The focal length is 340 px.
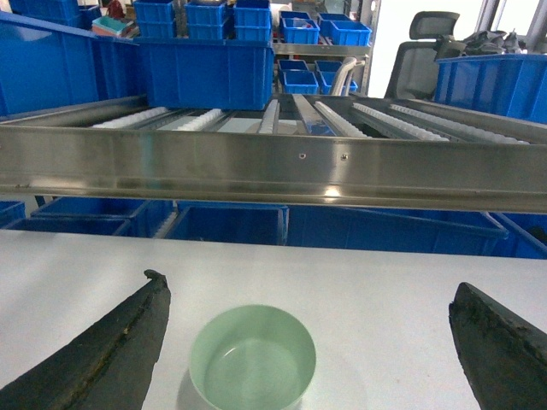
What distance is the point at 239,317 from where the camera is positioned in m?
0.377

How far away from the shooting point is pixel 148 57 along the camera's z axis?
0.890 m

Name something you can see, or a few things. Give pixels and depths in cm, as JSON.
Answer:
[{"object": "black office chair", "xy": [418, 60], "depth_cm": 189.4}]

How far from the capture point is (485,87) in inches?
39.42

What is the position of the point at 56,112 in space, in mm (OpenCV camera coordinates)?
(-412, -185, 623)

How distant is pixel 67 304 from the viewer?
1.437ft

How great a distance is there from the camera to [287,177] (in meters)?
0.488

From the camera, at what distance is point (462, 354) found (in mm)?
94

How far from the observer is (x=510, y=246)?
0.826 metres

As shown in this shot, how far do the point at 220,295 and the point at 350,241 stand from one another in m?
0.425

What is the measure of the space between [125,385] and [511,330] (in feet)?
0.287

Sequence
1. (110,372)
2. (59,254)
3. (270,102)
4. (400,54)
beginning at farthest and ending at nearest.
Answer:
(400,54) → (270,102) → (59,254) → (110,372)

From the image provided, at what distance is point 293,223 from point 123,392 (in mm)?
731

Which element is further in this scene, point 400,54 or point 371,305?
point 400,54

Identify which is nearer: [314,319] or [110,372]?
[110,372]

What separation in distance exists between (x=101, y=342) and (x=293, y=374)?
0.325 m

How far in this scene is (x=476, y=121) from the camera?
90.6cm

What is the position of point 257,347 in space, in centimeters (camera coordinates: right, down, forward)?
(-2.6, 15.3, 38.6)
